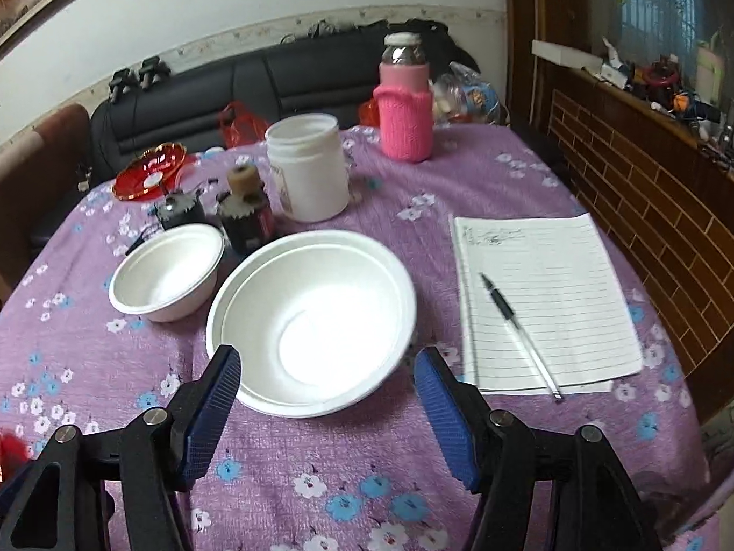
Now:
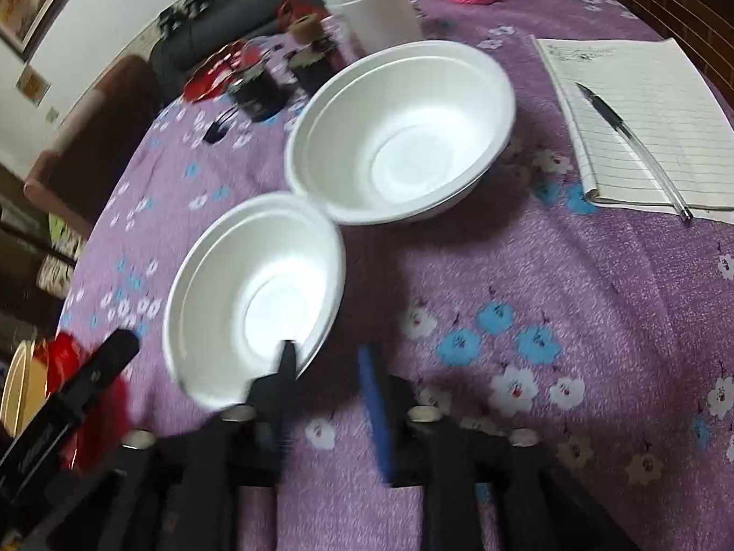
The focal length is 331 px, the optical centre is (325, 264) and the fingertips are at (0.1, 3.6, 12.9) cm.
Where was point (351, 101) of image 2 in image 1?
[269, 278]
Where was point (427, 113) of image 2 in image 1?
[335, 300]
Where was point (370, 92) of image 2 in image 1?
[287, 272]
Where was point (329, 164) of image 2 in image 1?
[241, 338]
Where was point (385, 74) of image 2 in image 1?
[304, 257]
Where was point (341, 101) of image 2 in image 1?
[260, 277]
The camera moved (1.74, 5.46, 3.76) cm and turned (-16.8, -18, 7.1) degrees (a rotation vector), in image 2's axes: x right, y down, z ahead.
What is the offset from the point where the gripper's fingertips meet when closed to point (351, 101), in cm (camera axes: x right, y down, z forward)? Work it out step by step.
Same point in image 1: (269, 278)
Lens distortion: too large to triangulate
Depth by eye ≈ 23.3 cm
Right of the camera ≈ 2.0 cm
Down from the camera ≈ -12.5 cm
From the fingertips = (right, down, depth) - fingertips = (2.0, -12.5, 23.3) - (0.1, 3.6, 12.9) = (1.9, -16.1, 10.4) cm
Would closing now pinch that exact spot? no
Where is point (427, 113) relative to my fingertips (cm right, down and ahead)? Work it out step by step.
Same point in image 1: (335, 300)
Lens distortion: too large to triangulate
Depth by eye ≈ 22.2 cm
Right of the camera ≈ 7.7 cm
Down from the camera ≈ -11.3 cm
From the fingertips = (right, down, depth) - fingertips = (7.7, -11.3, 22.2) - (0.1, 3.6, 12.9) = (7.6, -14.9, 9.3) cm
Would closing now pinch that exact spot? no
